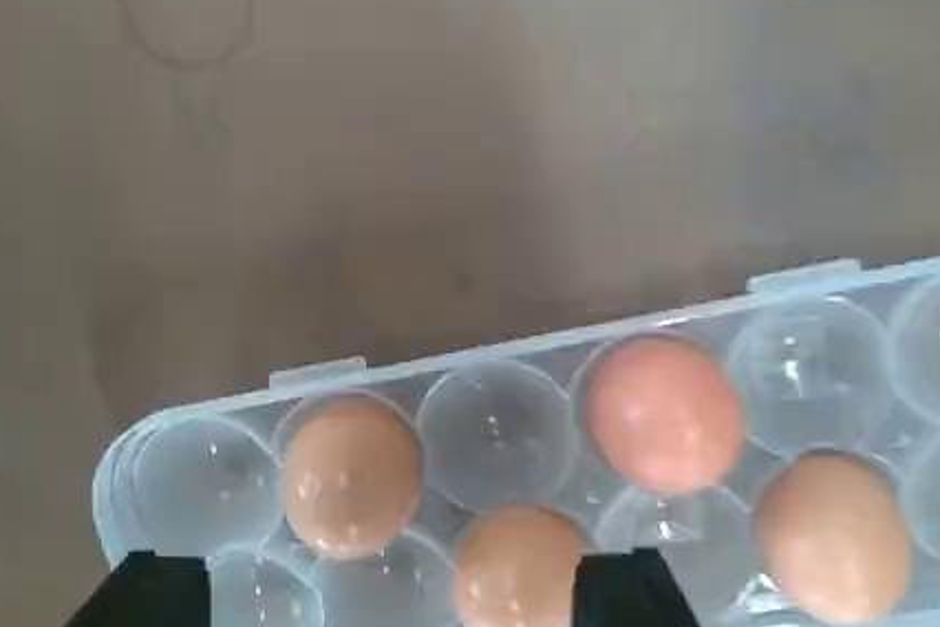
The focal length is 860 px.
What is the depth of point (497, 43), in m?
0.265
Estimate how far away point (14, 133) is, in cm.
28.4
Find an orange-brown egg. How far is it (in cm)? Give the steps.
Location: (663, 407)
Endpoints: (606, 356), (723, 473)
Span in pixels = sqrt((723 - 606)^2 + (473 - 356)^2) = 165 px
Real span: about 4.6 cm
Depth = focal length * real span / span in pixels = 860 * 4.6 / 165 = 24.0 cm
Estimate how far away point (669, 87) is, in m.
0.263
